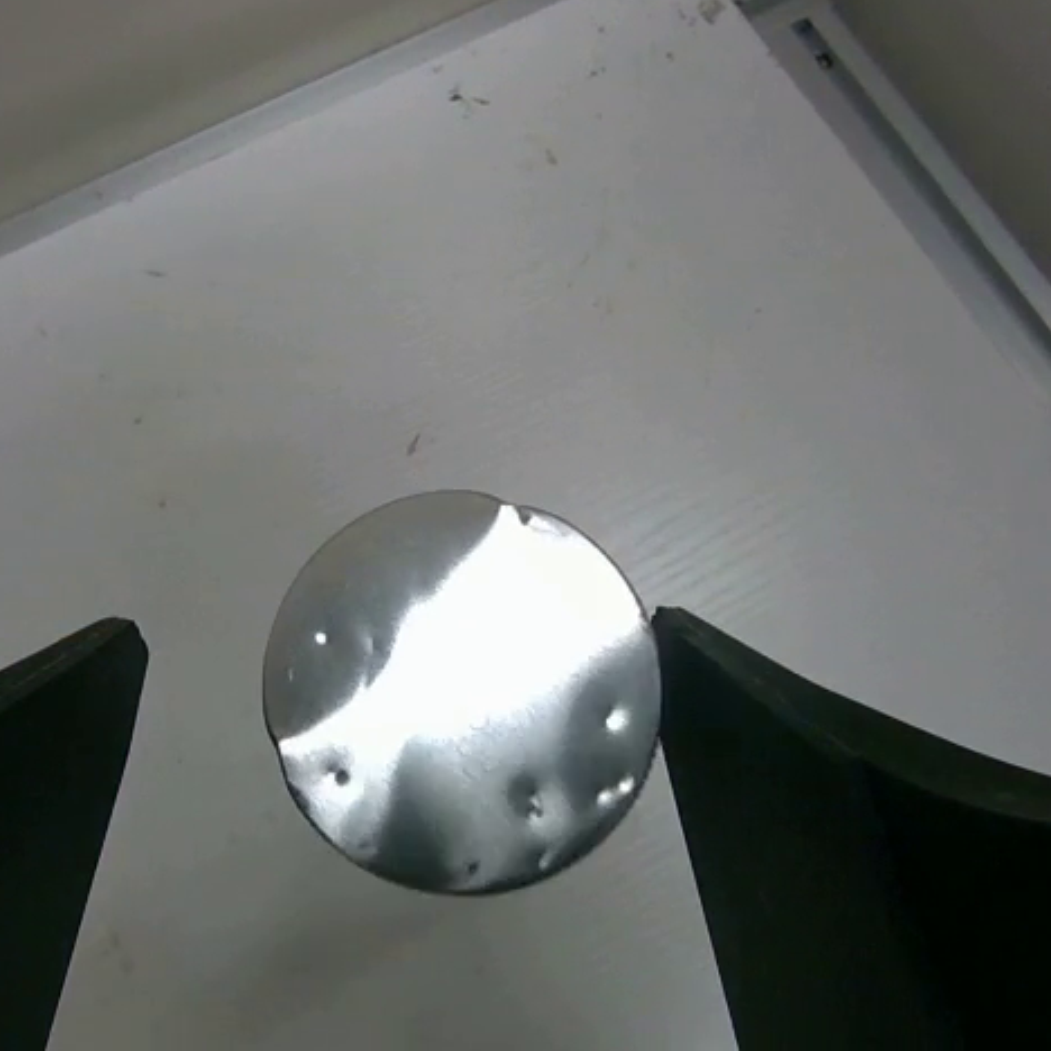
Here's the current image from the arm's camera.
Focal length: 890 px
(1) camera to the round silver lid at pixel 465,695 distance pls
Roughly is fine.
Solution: Around 12 centimeters
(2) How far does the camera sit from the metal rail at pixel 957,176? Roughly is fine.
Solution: Around 32 centimeters
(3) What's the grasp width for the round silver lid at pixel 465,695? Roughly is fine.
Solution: Around 6 centimeters
